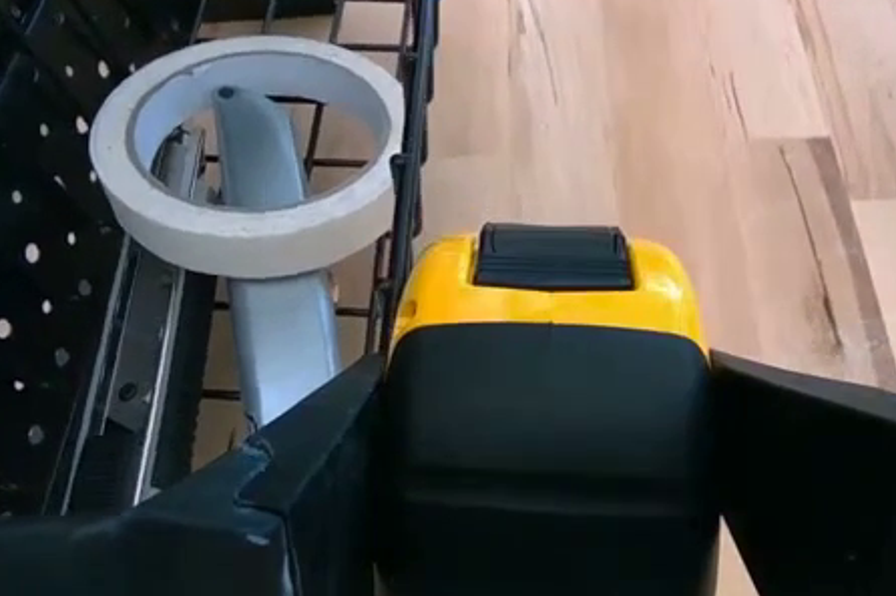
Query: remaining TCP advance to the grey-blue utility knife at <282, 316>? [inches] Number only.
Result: 2.3
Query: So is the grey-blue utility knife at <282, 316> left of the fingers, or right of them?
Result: left
